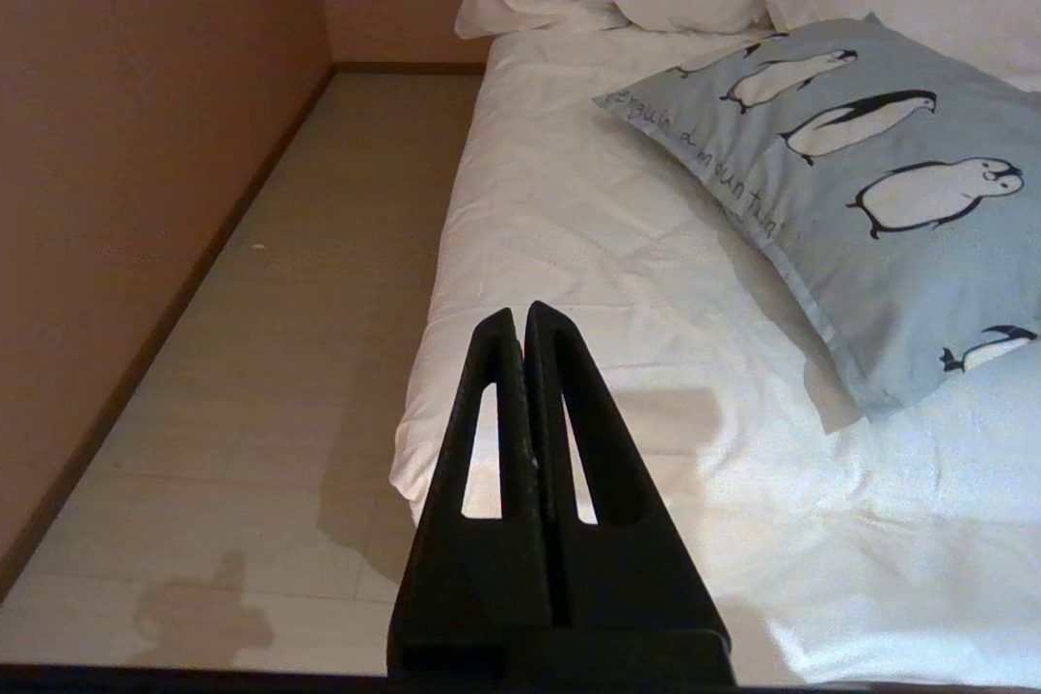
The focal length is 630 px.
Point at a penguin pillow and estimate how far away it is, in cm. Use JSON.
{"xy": [889, 251], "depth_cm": 48.9}
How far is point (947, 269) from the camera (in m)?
0.47
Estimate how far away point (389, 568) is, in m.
1.02
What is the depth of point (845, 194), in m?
0.54
